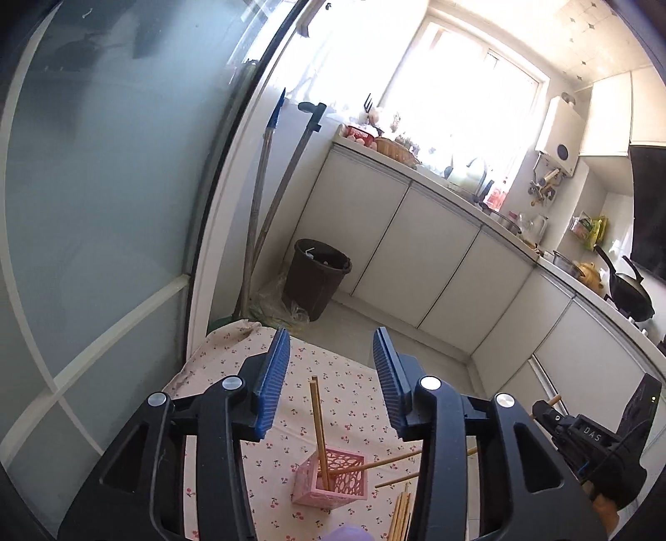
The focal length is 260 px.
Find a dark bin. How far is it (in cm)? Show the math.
Location: (313, 279)
Edge pixels: (291, 263), (334, 292)
Size in pixels = sqrt((334 - 291)^2 + (292 - 263)^2) = 52 px
Real size: about 21.5 cm
Depth = focal length * real size / size in pixels = 260 * 21.5 / 52 = 107.5 cm
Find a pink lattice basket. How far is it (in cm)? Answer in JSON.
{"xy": [350, 487], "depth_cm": 26.6}
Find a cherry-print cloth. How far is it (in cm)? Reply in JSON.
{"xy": [352, 403], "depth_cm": 49.2}
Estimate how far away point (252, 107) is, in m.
0.256
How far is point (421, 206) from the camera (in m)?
1.097
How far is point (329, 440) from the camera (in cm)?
39.5
